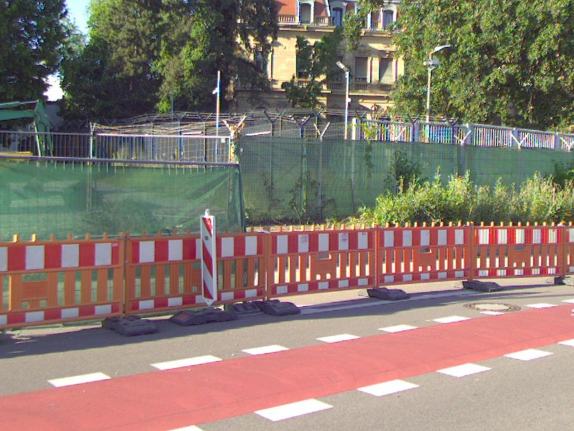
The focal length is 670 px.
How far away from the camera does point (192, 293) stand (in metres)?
8.49

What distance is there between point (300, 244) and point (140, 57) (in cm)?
4080

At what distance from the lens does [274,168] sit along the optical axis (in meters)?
15.7

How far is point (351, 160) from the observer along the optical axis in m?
17.0

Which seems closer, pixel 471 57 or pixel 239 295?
pixel 239 295

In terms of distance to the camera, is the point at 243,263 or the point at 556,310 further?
the point at 243,263

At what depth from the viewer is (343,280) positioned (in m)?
10.2

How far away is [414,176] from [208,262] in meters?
10.7

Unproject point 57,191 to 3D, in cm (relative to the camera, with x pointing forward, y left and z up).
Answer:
(773, 271, 27)

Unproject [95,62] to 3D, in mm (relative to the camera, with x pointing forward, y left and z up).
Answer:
(58697, 17244, 13260)

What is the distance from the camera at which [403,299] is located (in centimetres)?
998

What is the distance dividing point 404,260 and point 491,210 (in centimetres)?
374

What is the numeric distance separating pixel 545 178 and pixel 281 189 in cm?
983

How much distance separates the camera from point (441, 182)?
61.6 ft

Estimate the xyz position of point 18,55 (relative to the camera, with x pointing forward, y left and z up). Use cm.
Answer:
(2777, 1150, 659)

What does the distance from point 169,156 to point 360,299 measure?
14572 mm

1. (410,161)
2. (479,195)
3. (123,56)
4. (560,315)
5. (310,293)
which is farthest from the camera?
(123,56)

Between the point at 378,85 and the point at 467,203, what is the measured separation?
5246cm

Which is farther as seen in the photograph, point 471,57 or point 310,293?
point 471,57

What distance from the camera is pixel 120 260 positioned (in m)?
7.89

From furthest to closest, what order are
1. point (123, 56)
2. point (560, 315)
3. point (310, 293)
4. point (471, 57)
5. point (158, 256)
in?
point (123, 56)
point (471, 57)
point (310, 293)
point (560, 315)
point (158, 256)

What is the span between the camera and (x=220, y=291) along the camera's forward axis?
28.8 feet

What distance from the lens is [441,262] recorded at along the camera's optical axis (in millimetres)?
14097
